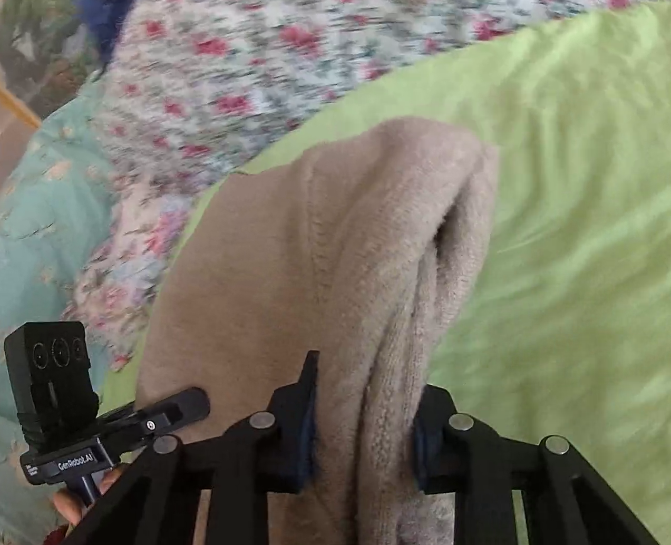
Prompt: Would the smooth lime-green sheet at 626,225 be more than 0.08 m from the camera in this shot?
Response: yes

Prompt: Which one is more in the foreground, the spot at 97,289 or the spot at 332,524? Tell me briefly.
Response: The spot at 332,524 is nearer.

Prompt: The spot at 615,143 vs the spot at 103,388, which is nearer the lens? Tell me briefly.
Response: The spot at 615,143, by the look of it.

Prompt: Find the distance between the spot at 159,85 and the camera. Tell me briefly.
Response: Around 0.380 m.

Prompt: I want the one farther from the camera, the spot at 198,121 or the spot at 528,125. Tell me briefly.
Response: I think the spot at 198,121.

